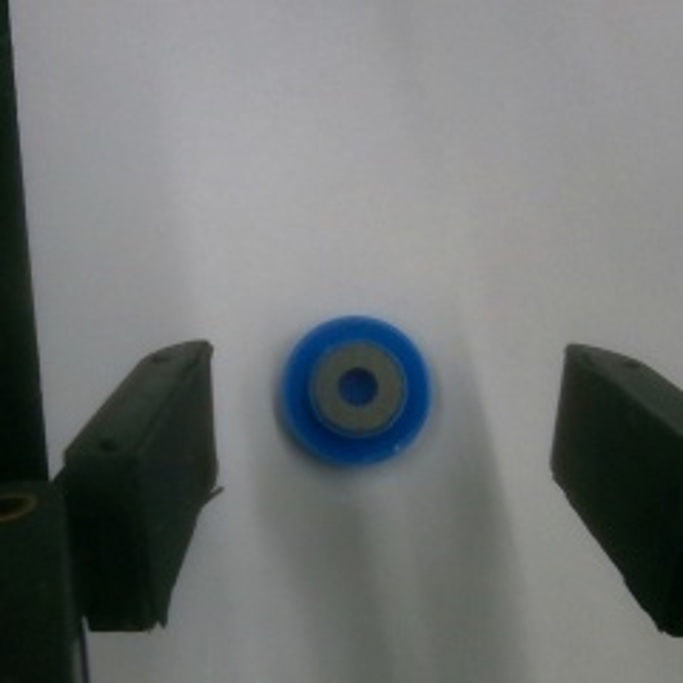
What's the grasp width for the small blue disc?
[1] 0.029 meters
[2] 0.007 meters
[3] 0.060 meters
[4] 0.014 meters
1
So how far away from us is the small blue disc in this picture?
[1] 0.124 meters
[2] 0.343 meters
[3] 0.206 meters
1
